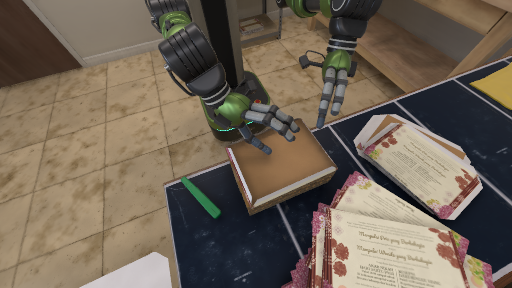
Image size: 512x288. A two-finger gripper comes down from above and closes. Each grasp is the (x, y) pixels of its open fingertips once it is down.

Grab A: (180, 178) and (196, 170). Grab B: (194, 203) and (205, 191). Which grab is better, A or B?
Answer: B

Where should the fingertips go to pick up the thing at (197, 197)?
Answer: [[194, 203], [206, 191]]

